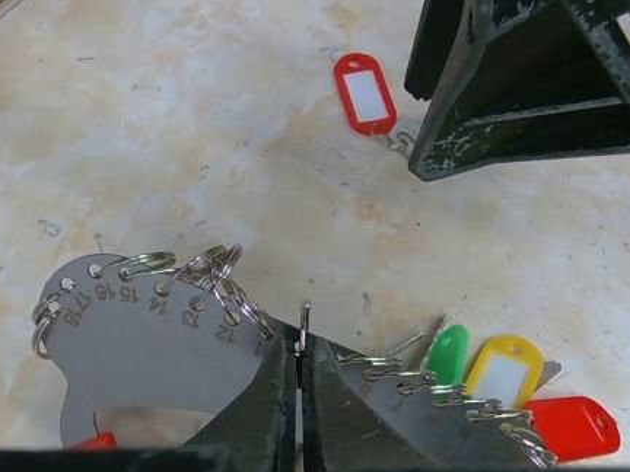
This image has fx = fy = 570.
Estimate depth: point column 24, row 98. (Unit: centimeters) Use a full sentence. Looking through the camera, point column 24, row 98 is about 26 centimeters away.
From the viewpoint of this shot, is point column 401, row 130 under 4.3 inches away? nope
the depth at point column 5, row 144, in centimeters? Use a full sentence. The camera sees point column 5, row 144 at a depth of 25 centimeters.
